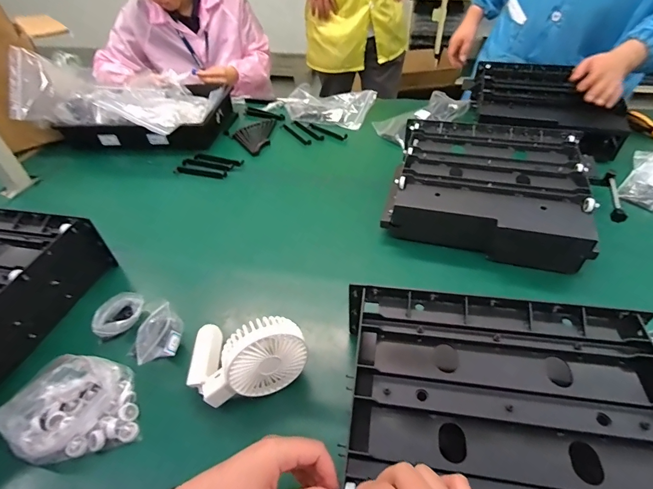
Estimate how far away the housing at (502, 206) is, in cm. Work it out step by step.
Edges: (396, 174), (596, 207)
Real span ≈ 39.6 cm
Span in the image = √((596 - 396)² + (207 - 174)²) = 203 px
Focal length ≈ 360 px
Distance from the camera = focal length × real span / span in the image = 360 × 39.6 / 203 = 70.2 cm
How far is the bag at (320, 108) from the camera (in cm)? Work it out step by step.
Edges: (278, 100), (369, 110)
Real span ≈ 28.0 cm
Span in the image = √((369 - 278)² + (110 - 100)²) = 92 px
Distance from the camera = focal length × real span / span in the image = 360 × 28.0 / 92 = 109.6 cm
